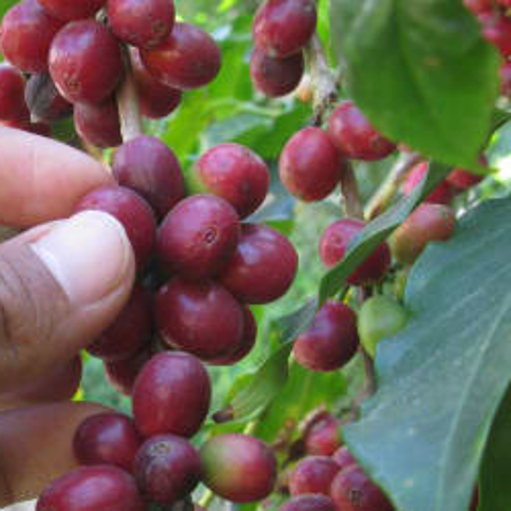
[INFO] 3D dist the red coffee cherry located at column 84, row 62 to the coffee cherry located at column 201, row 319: 4.5 cm.
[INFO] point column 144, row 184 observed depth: 20.6 cm.
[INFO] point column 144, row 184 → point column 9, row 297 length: 3.1 cm.
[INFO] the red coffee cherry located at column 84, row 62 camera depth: 20.7 cm.
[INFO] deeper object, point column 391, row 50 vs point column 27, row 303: Point column 27, row 303.
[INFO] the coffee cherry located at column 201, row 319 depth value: 19.6 cm.
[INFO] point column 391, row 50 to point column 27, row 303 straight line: 6.9 cm.
